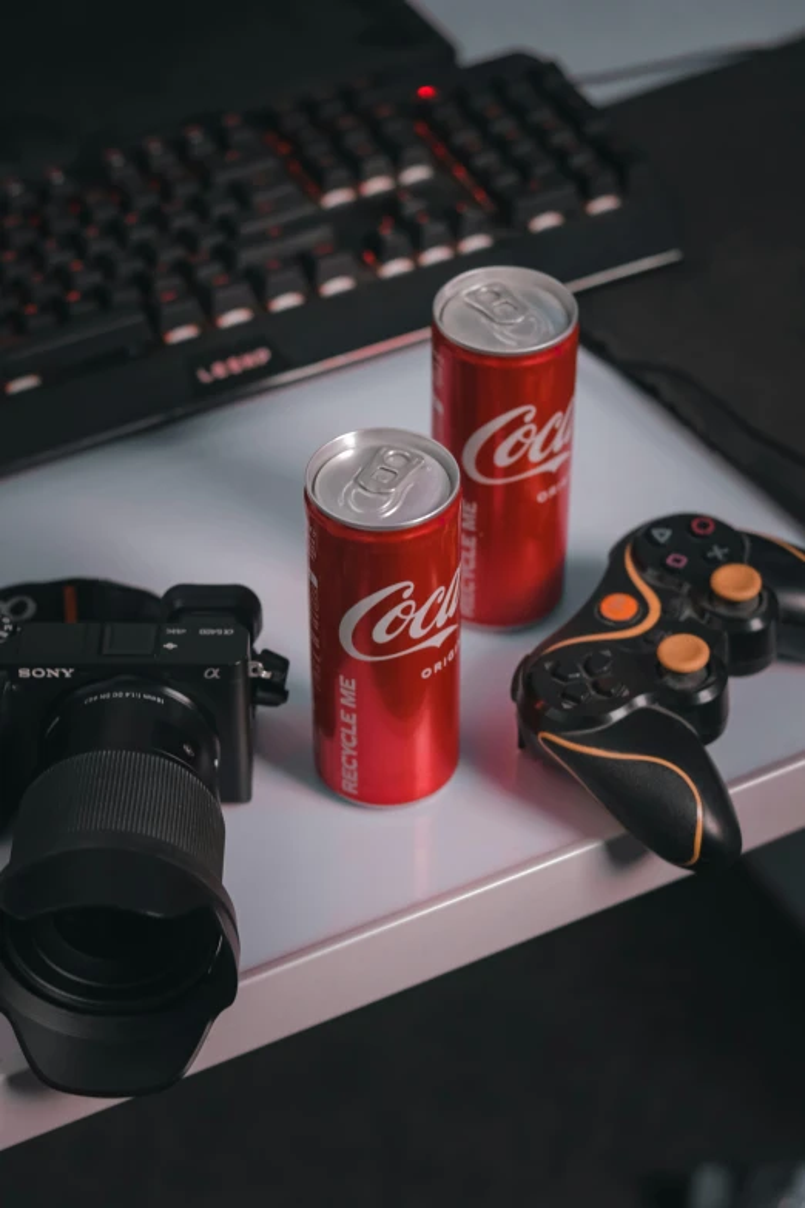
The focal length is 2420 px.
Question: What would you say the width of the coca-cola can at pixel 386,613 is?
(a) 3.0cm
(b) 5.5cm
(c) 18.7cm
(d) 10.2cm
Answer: (b) 5.5cm

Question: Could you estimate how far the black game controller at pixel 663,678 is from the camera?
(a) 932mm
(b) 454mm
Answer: (a) 932mm

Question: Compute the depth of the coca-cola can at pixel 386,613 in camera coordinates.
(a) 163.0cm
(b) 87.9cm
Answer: (b) 87.9cm

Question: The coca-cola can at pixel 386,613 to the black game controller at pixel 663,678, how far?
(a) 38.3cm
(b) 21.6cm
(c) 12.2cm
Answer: (c) 12.2cm

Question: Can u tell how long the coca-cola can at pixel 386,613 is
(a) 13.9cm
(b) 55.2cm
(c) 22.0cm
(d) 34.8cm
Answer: (a) 13.9cm

